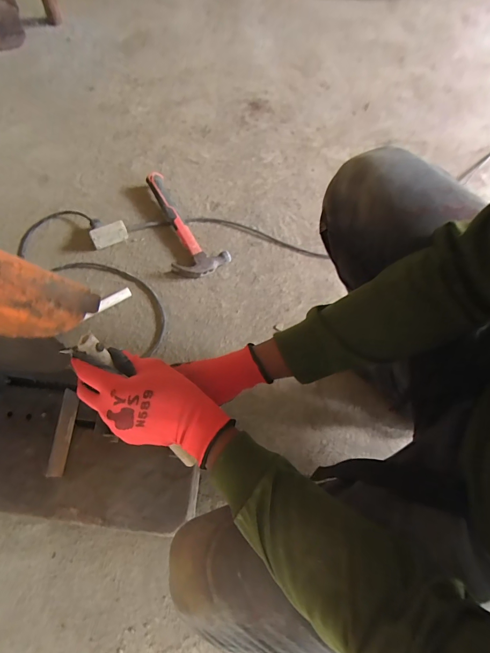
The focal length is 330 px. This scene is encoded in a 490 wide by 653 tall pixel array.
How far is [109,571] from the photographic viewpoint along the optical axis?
524 mm

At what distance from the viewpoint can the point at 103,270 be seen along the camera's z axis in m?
0.786

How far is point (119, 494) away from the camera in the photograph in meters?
0.514

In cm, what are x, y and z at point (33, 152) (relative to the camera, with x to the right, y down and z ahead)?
(-61.3, -48.3, 97.3)

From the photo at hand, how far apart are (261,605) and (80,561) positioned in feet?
1.394

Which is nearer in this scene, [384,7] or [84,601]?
[84,601]

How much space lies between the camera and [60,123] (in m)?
1.054

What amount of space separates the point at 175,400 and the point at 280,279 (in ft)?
1.846

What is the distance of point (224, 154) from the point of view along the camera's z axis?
1.014 metres

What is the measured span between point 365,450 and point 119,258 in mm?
698

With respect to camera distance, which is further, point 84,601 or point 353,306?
point 84,601

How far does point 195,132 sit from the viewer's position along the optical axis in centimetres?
104.3

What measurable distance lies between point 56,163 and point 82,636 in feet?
3.588

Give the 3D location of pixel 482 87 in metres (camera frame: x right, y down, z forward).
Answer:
(0.717, -0.715, 1.204)

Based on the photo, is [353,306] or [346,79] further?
[346,79]

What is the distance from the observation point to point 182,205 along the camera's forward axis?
0.896 meters

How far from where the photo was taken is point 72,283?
0.971 ft

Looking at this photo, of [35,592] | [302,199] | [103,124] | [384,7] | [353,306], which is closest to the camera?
[353,306]

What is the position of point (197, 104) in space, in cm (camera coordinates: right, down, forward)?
(-15.7, -66.3, 111.2)

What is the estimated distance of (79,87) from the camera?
3.669ft

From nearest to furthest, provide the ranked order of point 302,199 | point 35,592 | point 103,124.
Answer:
point 35,592 → point 302,199 → point 103,124

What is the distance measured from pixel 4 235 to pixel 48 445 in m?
0.527

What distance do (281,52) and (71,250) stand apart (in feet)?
3.293
